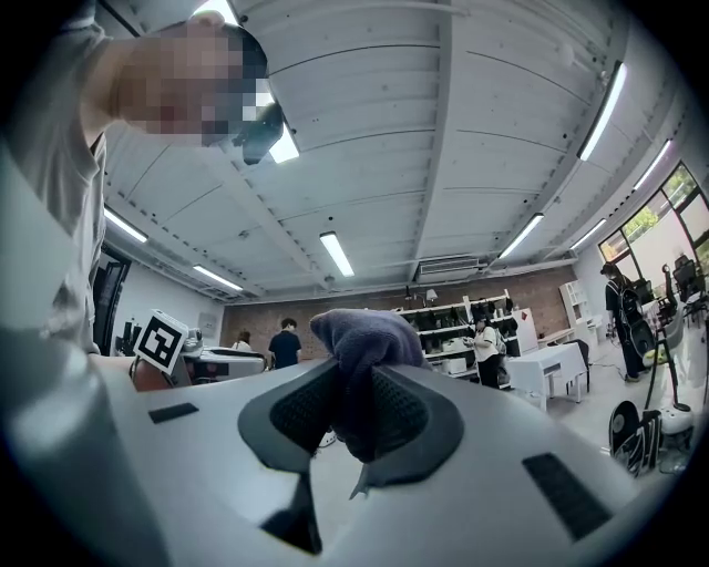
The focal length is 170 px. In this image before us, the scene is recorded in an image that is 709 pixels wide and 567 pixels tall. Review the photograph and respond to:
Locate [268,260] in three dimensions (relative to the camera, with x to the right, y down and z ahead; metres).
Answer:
(-1.715, -0.355, 3.131)

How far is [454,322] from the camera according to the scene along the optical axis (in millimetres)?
2838

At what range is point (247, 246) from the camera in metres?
2.631

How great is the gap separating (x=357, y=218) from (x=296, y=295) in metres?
2.899

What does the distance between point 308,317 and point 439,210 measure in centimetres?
357.1

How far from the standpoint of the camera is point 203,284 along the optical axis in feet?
12.508

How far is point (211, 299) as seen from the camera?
4.284 metres

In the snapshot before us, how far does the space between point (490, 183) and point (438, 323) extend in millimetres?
2408

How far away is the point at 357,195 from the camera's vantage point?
1.881m

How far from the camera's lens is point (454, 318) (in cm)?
284.4

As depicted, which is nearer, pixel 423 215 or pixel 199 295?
pixel 423 215

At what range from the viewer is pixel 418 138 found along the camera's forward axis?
49.09 inches

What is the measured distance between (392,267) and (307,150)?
2.816m

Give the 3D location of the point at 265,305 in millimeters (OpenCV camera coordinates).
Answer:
(-2565, 761, 4470)

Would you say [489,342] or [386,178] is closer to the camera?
[386,178]

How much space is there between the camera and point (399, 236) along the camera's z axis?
8.673 ft

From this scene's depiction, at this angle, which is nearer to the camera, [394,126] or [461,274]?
[394,126]
